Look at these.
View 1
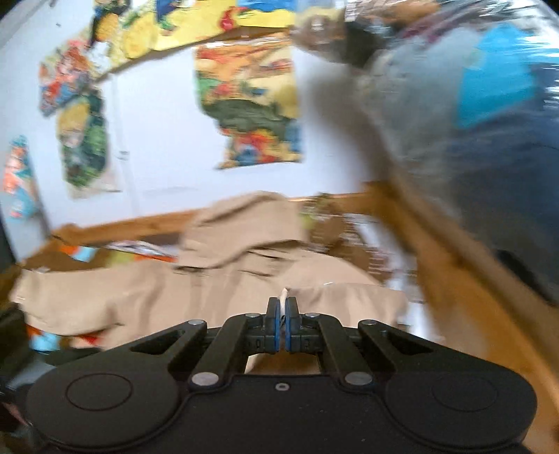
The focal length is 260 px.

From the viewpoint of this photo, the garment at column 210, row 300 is 53.4 centimetres away.
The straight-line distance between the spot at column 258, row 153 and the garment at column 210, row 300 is 39.9 centimetres.
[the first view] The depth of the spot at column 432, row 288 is 39.6 centimetres.
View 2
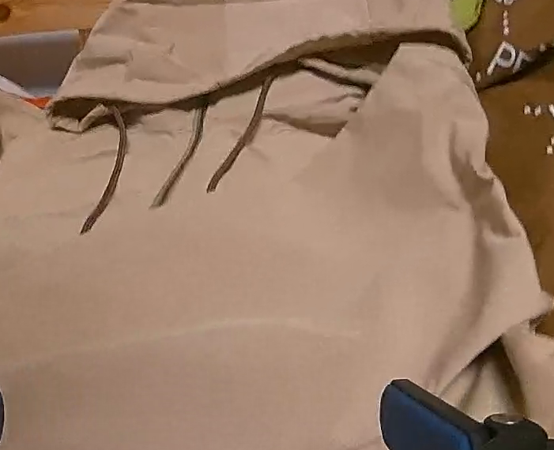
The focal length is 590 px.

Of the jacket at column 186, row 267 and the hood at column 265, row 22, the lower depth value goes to the jacket.
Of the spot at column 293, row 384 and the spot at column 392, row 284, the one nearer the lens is the spot at column 293, row 384.
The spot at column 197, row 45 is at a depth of 46.2 centimetres.
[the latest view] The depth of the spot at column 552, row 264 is 28.9 centimetres.
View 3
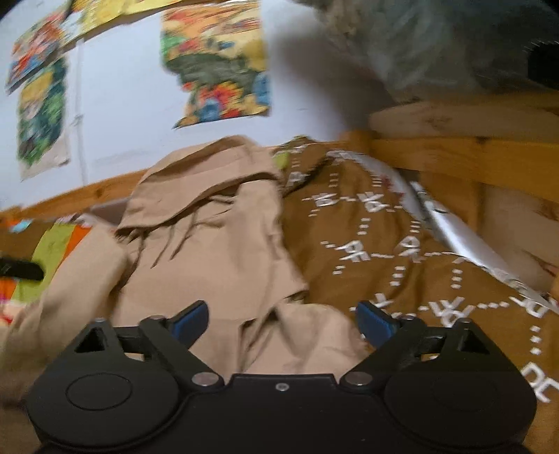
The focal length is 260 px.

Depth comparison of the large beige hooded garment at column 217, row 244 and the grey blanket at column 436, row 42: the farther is the large beige hooded garment.
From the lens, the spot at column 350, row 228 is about 30.8 centimetres away.
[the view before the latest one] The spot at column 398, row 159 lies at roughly 33.9 centimetres from the camera.
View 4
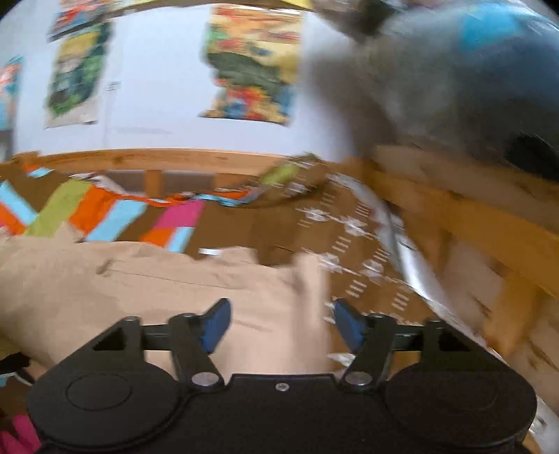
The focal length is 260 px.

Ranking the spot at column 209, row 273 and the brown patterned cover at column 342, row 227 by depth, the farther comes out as the brown patterned cover at column 342, row 227.
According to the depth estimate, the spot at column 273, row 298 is 28.3 centimetres from the camera.
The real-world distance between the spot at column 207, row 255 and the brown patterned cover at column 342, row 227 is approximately 21.8 centimetres.
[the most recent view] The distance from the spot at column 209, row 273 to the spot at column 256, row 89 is 51.9 centimetres.
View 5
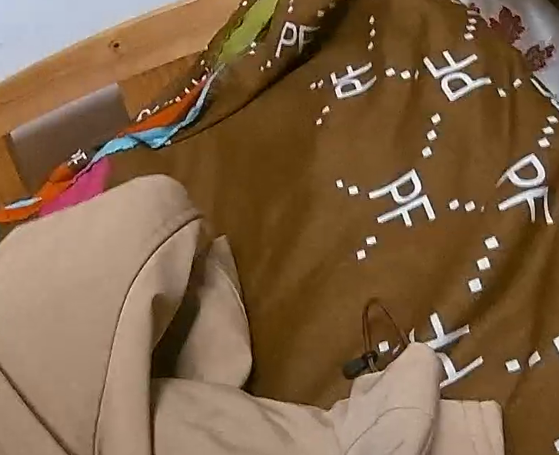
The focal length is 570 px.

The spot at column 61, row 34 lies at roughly 59.6 centimetres from the camera.
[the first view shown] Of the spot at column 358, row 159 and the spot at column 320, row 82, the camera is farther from the spot at column 358, row 159.
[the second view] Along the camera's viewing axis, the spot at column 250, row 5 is 47.5 centimetres out.
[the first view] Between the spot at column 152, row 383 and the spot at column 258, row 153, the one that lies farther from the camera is the spot at column 258, row 153.
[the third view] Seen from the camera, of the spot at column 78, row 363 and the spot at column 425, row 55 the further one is the spot at column 425, row 55.
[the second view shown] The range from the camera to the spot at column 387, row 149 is 34.6 centimetres.
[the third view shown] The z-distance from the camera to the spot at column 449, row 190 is 30.6 centimetres.
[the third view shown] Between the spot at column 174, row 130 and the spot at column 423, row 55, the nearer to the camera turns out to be the spot at column 423, row 55.
